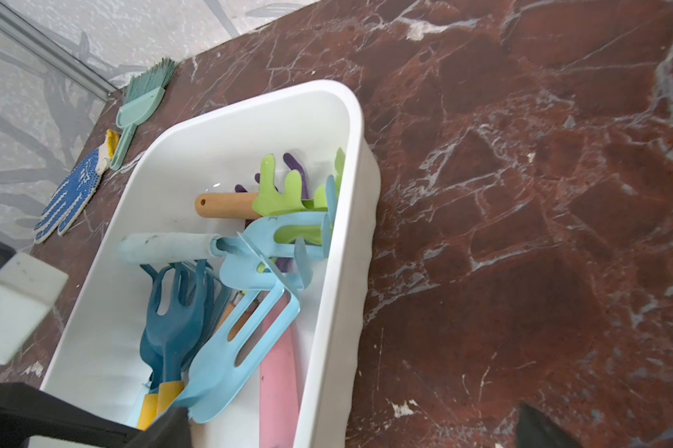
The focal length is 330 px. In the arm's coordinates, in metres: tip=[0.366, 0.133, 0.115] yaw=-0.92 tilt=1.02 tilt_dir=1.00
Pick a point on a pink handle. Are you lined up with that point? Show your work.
Pink handle: pixel (277, 368)
Spot straight below the gripper: (444, 416)
Gap right in the picture: about -0.101 m
Gap up in the picture: about 0.026 m
Picture right, in the arm's axes = (cos(yaw), sin(yaw)) = (cos(-0.92), sin(-0.92)) = (0.606, -0.796)
Picture up, in the arm's axes = (-sin(yaw), cos(yaw)) = (0.796, 0.606)
Move = gap right * picture right + gap up * picture up = -0.101 * (0.606, -0.796) + 0.026 * (0.796, 0.606) = (-0.041, 0.096) m
Goal = tip + move = (0.366, 0.133) + (-0.041, 0.096) = (0.325, 0.229) m
Distance to move = sqrt((-0.041)^2 + 0.096^2) = 0.104 m
Lined up (within 0.02 m)? 0.104 >= 0.02, so no
